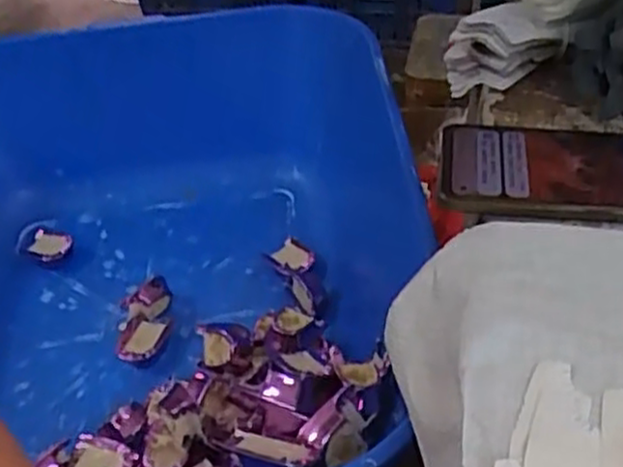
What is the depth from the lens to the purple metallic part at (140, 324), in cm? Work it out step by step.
Edge pixels: (152, 276), (143, 363)
Real span across the view: about 7.9 cm
Span in pixels = sqrt((152 - 143)^2 + (363 - 276)^2) = 87 px
Focal length: about 760 px
Depth = focal length * real span / span in pixels = 760 * 7.9 / 87 = 69.0 cm
